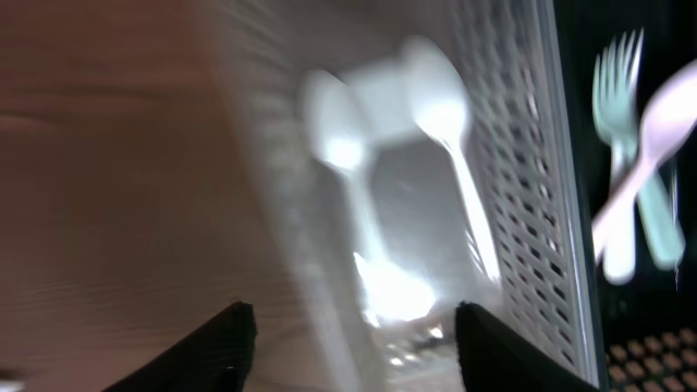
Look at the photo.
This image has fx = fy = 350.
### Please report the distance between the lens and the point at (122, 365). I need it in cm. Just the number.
28.2

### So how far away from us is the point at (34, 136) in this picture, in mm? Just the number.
234

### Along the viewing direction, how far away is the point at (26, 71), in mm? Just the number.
223

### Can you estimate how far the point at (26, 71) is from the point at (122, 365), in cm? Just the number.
22.5

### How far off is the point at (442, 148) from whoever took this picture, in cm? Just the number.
23.5

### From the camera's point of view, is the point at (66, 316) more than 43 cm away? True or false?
false

